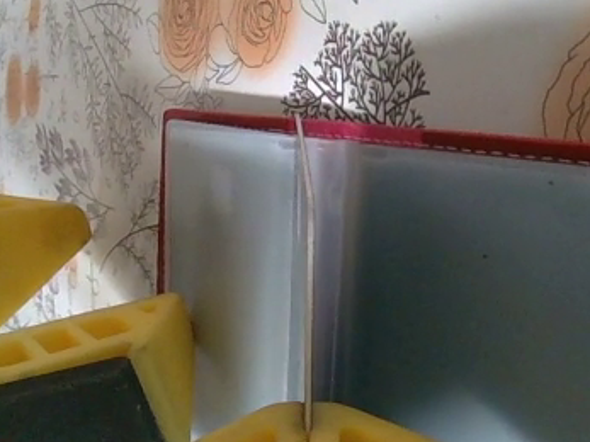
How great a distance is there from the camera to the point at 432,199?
4.35 inches

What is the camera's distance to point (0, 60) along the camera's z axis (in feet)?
1.30

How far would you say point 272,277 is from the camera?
14.1 cm

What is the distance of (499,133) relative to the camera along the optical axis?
107mm

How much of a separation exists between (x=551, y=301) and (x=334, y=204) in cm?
4.8

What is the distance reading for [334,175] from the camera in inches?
5.09

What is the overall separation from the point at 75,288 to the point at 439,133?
0.22 m

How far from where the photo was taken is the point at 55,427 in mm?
127

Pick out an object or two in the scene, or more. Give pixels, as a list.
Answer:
- thin pale leaf (308, 269)

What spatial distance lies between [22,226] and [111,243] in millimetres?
33

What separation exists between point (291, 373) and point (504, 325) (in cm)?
5.1

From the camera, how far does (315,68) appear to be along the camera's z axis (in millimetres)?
146

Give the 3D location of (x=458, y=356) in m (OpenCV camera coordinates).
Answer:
(0.026, 0.022, 0.108)

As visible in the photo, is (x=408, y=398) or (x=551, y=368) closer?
(x=551, y=368)

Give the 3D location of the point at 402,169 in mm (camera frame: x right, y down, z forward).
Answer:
(19, -9, 115)

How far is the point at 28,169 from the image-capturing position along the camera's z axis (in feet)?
1.15

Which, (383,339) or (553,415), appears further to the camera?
(383,339)

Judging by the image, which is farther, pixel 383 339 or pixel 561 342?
pixel 383 339
